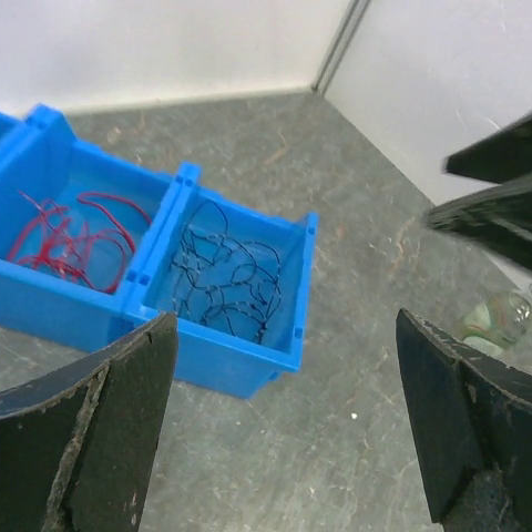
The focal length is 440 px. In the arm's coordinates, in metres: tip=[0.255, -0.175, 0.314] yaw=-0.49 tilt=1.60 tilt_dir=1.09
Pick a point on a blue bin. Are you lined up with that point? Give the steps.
Blue bin: pixel (229, 266)
Spot straight below the gripper: (164, 517)
Offset right in the image: about 0.027 m
Offset up in the image: about 0.279 m
Image right, in the arm's axes = (cos(yaw), sin(yaw)) = (cos(-0.49), sin(-0.49)) = (0.882, -0.471)
Image up, in the arm's axes = (-sin(yaw), cos(yaw)) = (0.471, 0.882)
Move = offset right * image right + offset up * image up = 0.027 * (0.882, -0.471) + 0.279 * (0.471, 0.882) = (0.155, 0.233) m
Target = tip + move = (0.255, -0.175) + (0.155, 0.233) = (0.410, 0.058) m
Length of the move = sqrt(0.155^2 + 0.233^2) = 0.280 m
Lined up (within 0.02 m)? 0.280 >= 0.02, so no
